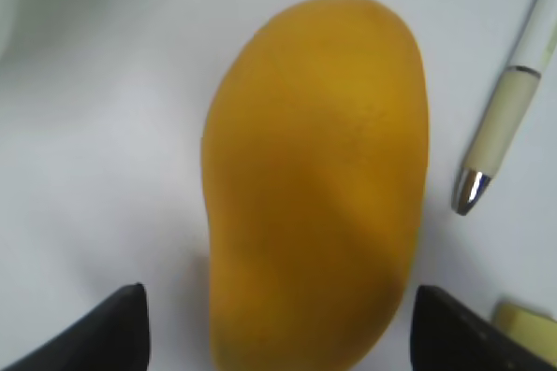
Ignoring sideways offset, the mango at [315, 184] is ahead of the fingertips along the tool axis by 0.3 inches.
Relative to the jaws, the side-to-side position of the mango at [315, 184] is 0.3 inches to the right.
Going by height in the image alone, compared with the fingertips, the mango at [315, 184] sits higher.
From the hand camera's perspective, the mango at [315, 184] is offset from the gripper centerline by 1.5 inches up.
